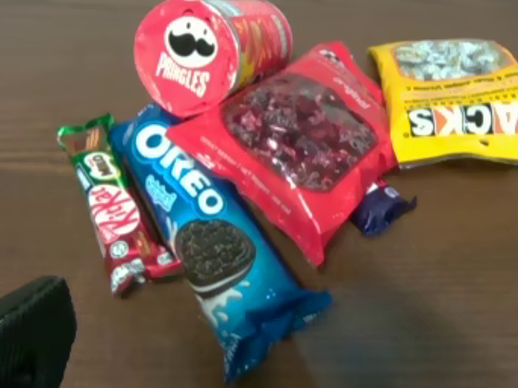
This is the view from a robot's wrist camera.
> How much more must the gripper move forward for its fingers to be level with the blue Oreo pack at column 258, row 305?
8.6 centimeters or so.
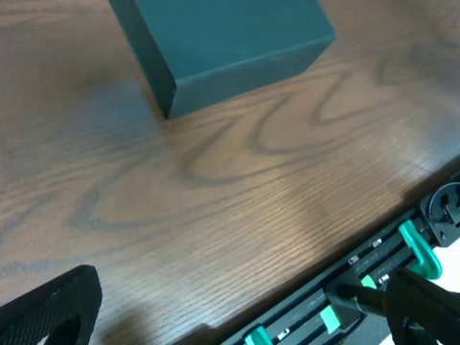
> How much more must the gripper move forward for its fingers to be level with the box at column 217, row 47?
24.3 centimeters or so.
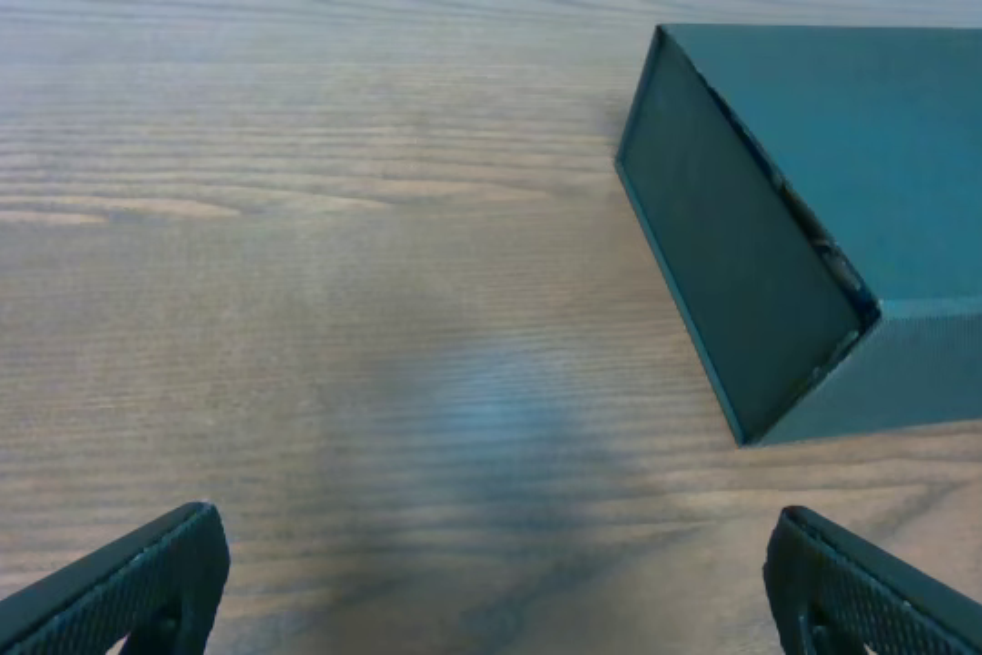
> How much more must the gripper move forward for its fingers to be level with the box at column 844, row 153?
14.6 centimeters or so.
